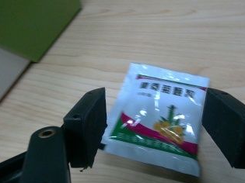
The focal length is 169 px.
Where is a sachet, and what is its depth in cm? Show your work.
Position in the image: (162, 116)
Edge pixels: (111, 107), (200, 126)
Span in pixels = sqrt((200 - 111)**2 + (126 - 107)**2) = 91 px
Real span ~ 6.8 cm
Distance = focal length * real span / span in pixels = 169 * 6.8 / 91 = 12.6 cm
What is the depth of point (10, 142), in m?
0.14
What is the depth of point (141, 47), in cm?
18.3
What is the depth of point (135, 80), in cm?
14.7
